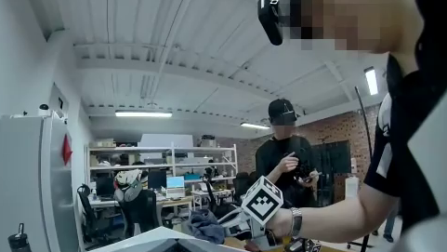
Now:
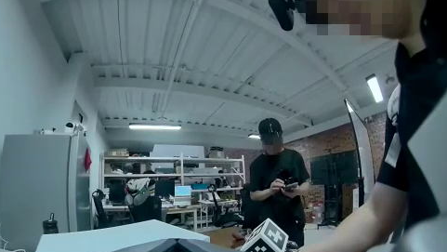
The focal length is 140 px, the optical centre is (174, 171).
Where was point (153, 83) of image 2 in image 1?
[143, 65]
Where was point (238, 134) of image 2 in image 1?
[229, 122]
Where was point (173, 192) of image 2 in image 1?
[165, 184]
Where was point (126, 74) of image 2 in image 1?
[113, 55]
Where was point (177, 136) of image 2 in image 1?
[167, 124]
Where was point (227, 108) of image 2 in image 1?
[220, 94]
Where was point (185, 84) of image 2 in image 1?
[177, 66]
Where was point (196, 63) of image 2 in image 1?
[191, 44]
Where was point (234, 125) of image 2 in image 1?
[226, 113]
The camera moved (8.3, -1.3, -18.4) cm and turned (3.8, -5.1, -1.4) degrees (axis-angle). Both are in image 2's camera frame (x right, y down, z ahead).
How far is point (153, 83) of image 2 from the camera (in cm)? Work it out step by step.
Same point in image 1: (143, 65)
Lens distortion: too large to triangulate
Depth by eye: about 208.4 cm
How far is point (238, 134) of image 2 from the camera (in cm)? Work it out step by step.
Same point in image 1: (229, 122)
Lens distortion: small
Corrected for the turn = (229, 122) rotated by (-3.8, 5.1, 1.4) degrees = (244, 132)
Shift in x = 244 - 238 = 6 px, too small to triangulate
Depth by eye: about 418.9 cm
